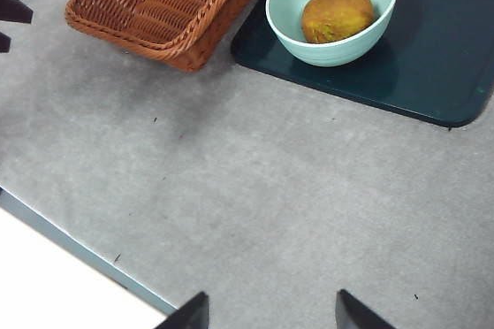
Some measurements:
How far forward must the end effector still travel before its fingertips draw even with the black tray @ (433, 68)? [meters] 0.288 meters
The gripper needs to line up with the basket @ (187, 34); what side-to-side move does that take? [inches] 3.1 inches left
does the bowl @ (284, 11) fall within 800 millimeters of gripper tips yes
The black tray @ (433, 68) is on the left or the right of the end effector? right
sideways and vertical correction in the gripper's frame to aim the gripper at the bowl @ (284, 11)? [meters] 0.013 meters right, then 0.110 meters up
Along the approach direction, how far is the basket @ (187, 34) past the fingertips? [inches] 12.5 inches
